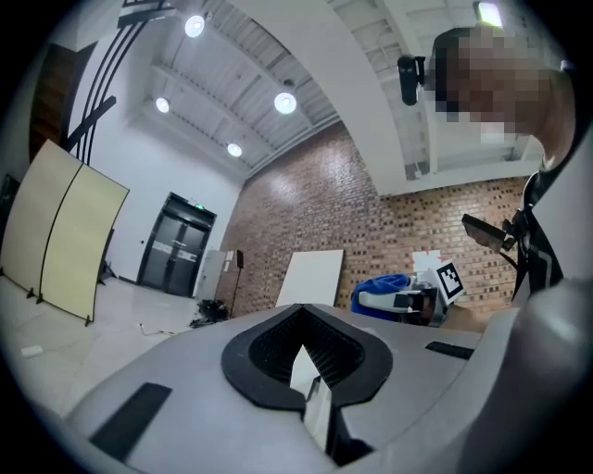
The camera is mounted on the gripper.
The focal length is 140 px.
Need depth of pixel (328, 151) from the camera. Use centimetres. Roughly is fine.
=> I'd estimate 299 centimetres.
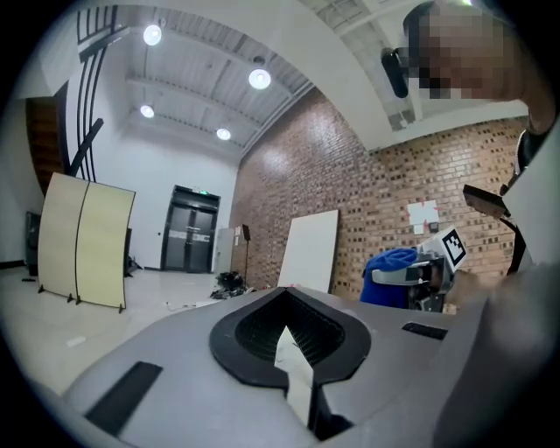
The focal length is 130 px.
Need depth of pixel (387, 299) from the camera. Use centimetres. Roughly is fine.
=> I'd estimate 16 centimetres.
